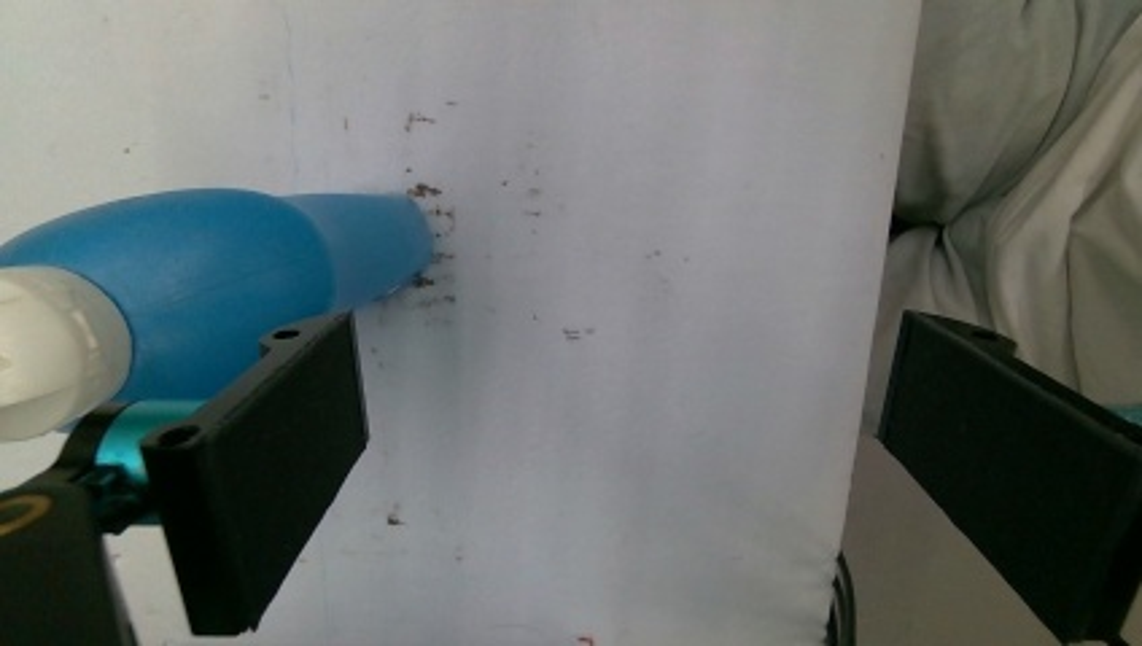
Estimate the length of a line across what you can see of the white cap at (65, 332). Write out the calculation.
Real span ≈ 2.9 cm
Edges: (65, 273), (65, 423)
Span in the image = 423 − 273 = 150 px
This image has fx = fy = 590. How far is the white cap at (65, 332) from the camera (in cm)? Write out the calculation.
Distance from the camera = focal length × real span / span in the image = 590 × 2.9 / 150 = 11.4 cm
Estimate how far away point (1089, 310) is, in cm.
37.9
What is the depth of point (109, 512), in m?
0.06
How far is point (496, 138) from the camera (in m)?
0.28
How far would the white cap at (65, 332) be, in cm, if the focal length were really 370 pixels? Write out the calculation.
Distance from the camera = focal length × real span / span in the image = 370 × 2.9 / 150 = 7.2 cm
